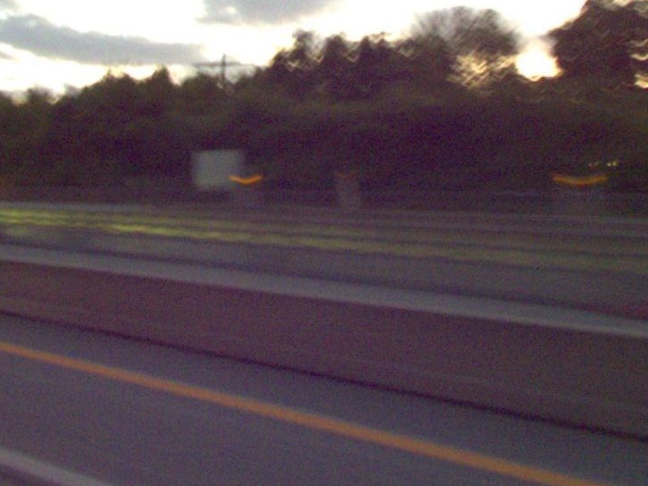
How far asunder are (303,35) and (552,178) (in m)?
36.1

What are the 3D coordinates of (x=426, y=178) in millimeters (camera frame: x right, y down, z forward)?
(4200, -2625, 36784)

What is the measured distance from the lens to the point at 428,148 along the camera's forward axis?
125 feet

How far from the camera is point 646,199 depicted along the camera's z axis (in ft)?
93.7

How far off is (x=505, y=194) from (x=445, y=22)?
2512 cm

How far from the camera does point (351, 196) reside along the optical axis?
113 feet

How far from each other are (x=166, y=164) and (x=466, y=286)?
38292mm

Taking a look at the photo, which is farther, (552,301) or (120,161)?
(120,161)

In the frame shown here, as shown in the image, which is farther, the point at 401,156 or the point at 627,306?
the point at 401,156

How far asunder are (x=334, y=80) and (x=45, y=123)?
21.2 meters

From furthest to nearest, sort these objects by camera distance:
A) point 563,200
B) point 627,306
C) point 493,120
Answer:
1. point 493,120
2. point 563,200
3. point 627,306

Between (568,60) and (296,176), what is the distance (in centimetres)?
1965

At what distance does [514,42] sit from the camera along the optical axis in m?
56.3

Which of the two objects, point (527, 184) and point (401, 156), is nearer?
point (527, 184)

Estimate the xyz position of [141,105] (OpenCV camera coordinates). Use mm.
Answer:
(-10436, -7622, 49518)

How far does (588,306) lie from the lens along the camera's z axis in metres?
9.96

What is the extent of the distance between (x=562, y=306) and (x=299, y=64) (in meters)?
57.7

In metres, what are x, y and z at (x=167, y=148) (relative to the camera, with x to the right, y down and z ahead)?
(-8.65, -5.06, 48.02)

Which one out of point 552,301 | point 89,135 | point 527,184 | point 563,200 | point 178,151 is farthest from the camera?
point 89,135

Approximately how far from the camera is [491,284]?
10979 mm

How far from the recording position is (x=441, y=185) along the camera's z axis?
35.7 m

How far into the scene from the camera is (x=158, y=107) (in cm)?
5026

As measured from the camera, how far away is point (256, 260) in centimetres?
1414
